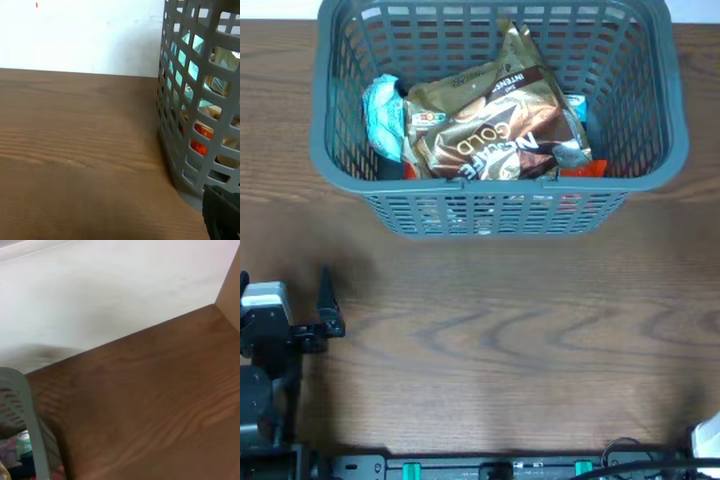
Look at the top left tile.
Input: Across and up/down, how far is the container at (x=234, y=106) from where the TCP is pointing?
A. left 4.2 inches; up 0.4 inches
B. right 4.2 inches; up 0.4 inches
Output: B. right 4.2 inches; up 0.4 inches
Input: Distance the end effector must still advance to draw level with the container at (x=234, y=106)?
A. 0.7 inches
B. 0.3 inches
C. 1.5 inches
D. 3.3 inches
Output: D. 3.3 inches
